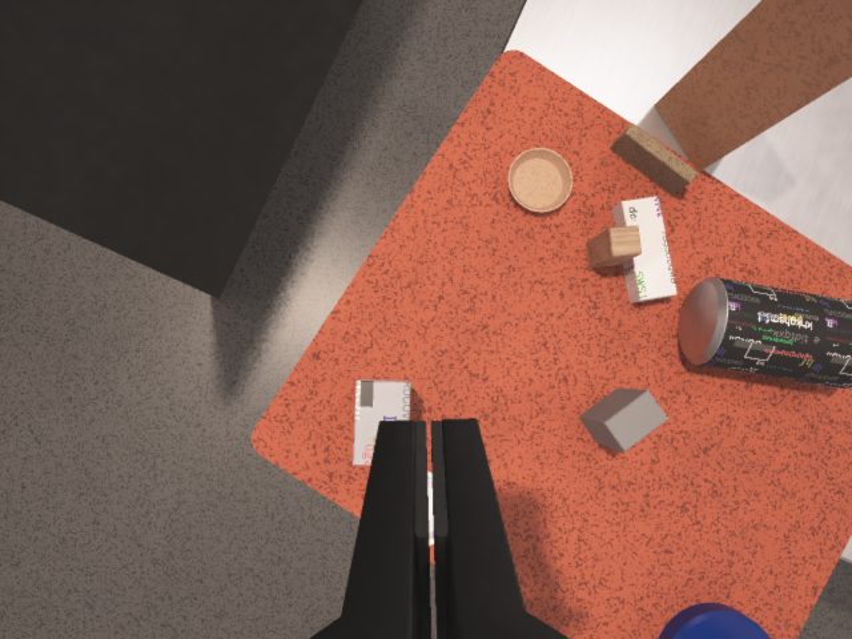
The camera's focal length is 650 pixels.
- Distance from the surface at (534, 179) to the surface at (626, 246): 9.7 centimetres
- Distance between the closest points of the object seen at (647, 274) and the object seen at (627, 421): 6.7 centimetres
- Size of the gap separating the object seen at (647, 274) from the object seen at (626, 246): 0.5 centimetres
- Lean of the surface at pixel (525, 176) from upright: 90°
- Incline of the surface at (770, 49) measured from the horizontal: 90°
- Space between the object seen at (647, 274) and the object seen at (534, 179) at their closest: 3.8 centimetres
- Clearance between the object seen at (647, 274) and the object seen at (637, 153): 1.7 centimetres
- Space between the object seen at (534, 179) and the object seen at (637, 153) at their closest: 4.1 centimetres
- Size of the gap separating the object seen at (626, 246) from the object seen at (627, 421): 9.5 centimetres
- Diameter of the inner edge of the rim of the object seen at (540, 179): 4.8 centimetres
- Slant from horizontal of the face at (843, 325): 14°
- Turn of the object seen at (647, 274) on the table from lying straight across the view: 81°
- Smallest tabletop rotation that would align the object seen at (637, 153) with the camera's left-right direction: 37°
